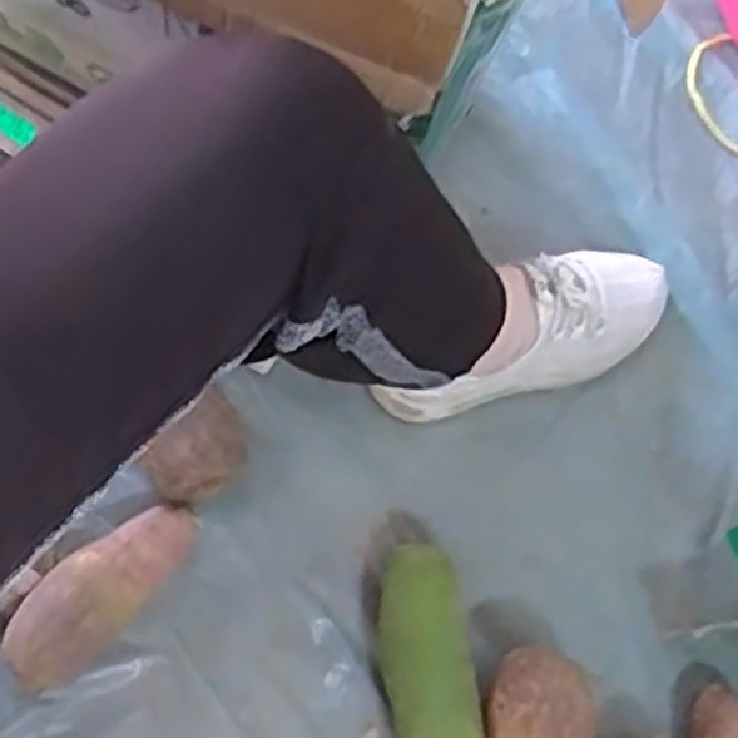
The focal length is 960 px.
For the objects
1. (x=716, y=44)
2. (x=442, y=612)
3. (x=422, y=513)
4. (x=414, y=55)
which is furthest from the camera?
(x=716, y=44)

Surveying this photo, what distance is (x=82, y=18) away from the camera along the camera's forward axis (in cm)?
56.1

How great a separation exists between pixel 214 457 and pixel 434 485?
0.174 metres

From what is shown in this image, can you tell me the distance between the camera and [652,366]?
78.5 centimetres

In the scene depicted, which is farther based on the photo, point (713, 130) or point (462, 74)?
point (713, 130)

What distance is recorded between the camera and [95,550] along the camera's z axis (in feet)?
2.110

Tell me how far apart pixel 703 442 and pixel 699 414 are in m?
0.025

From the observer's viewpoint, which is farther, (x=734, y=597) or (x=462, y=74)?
(x=734, y=597)

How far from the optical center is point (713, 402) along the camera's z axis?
2.541 ft

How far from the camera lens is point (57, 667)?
2.007ft

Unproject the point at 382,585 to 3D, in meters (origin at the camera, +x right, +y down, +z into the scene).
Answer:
(0.009, 0.152, 0.676)

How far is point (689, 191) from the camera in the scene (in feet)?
2.727

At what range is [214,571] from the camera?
686 mm

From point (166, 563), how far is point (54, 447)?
1.015ft

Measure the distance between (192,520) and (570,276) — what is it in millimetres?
318

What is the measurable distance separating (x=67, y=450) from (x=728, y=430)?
22.15 inches

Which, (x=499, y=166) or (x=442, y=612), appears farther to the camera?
(x=499, y=166)

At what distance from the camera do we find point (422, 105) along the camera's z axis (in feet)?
1.578

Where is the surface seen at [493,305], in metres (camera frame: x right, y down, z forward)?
(0.069, -0.036, 0.555)

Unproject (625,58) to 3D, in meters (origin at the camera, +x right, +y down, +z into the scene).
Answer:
(0.217, -0.265, 0.858)

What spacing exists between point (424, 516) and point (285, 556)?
0.106 m

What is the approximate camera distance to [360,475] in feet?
2.332

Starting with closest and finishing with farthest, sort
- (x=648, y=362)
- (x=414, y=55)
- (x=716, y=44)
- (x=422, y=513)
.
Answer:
(x=414, y=55) < (x=422, y=513) < (x=648, y=362) < (x=716, y=44)
